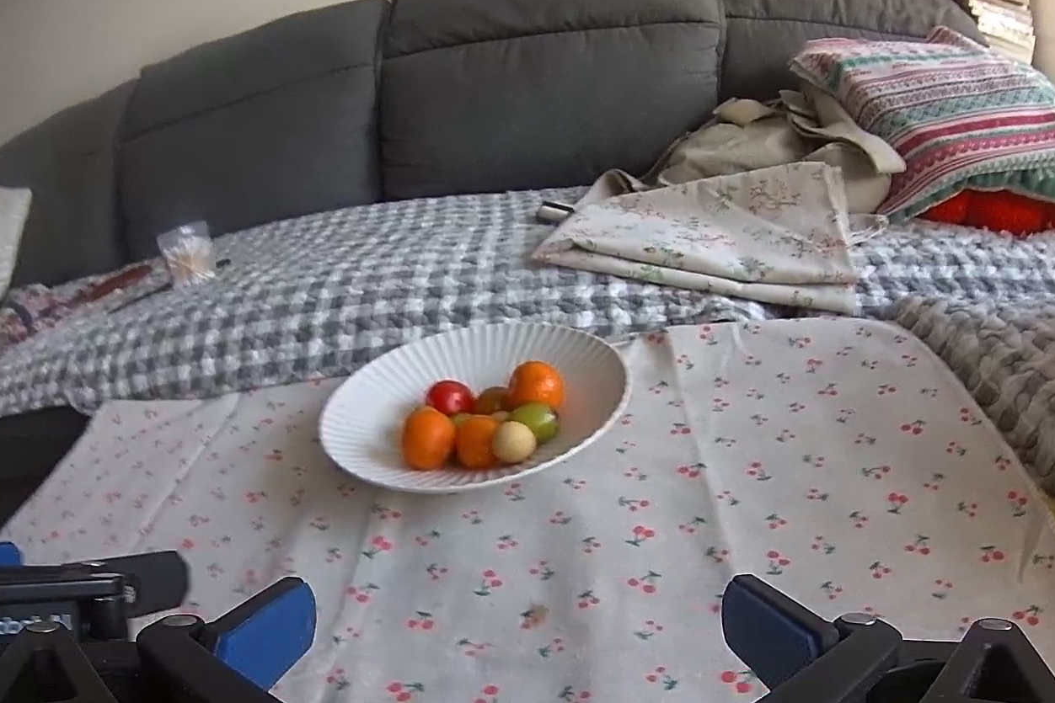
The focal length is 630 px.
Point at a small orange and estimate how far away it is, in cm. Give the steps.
Position in the image: (535, 382)
Edges: (509, 382), (563, 387)
Apparent size = √((563 - 509)² + (387 - 382)²) = 54 px
True size ≈ 3.7 cm
Depth = focal length × true size / apparent size = 630 × 3.7 / 54 = 43.2 cm
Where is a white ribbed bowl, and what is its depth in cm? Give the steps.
Position in the image: (361, 416)
Edges: (319, 438), (626, 377)
Apparent size = √((626 - 319)² + (438 - 377)²) = 313 px
True size ≈ 21.2 cm
Depth = focal length × true size / apparent size = 630 × 21.2 / 313 = 42.7 cm
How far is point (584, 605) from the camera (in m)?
0.307
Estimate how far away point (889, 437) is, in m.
0.361
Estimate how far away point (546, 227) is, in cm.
73.6
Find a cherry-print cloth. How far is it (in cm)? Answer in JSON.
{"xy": [549, 610], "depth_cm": 31.1}
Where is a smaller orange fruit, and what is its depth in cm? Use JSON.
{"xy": [474, 435], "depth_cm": 39.3}
